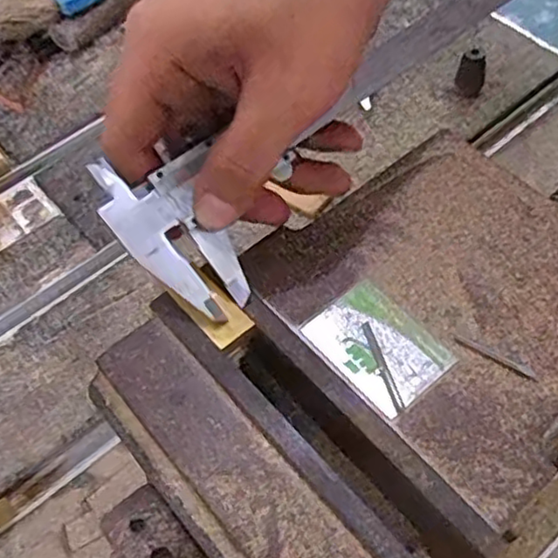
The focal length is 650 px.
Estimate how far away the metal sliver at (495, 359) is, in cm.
23.7
